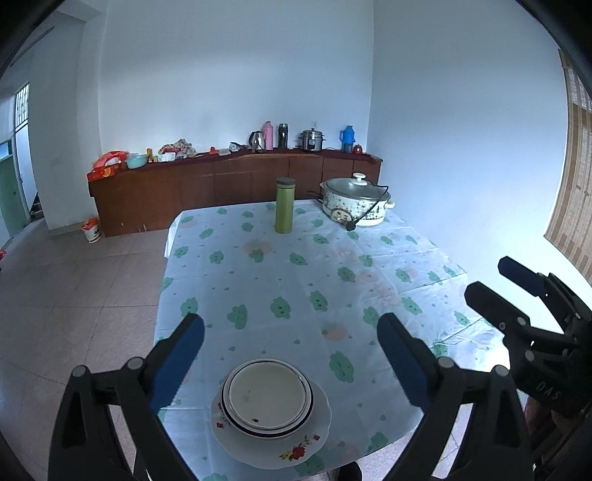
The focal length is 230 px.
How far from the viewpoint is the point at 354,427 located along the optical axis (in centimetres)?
28.1

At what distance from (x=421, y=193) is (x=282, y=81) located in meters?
2.014

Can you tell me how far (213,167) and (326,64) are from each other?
1914 mm

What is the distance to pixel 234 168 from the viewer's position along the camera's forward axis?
2.262 meters

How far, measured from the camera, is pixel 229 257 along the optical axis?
65.2cm

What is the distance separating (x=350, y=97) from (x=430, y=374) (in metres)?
3.192

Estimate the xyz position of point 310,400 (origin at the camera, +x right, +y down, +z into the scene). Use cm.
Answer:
(2.7, 19.5, 25.4)

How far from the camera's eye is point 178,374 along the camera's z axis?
8.1cm

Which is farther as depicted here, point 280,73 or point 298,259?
point 280,73

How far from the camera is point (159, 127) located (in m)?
2.066

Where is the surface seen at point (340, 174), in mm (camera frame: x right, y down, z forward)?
(609, -943, 2544)

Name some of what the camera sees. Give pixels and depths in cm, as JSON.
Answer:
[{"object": "lidded cooking pot", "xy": [357, 202], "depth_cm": 79.2}, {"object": "scalloped plate", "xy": [296, 444], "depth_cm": 23.8}, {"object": "green flask", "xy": [284, 205], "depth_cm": 73.4}, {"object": "dark-rimmed white bowl", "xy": [267, 396], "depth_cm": 28.0}, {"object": "table", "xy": [259, 289], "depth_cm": 55.2}]

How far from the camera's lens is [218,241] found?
72.1 centimetres

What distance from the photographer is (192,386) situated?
12.93 inches

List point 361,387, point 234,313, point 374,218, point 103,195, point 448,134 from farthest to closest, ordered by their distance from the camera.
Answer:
point 103,195 > point 448,134 > point 374,218 > point 234,313 > point 361,387

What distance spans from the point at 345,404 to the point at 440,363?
33.5 cm

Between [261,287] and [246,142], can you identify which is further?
[246,142]

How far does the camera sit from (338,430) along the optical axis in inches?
10.96
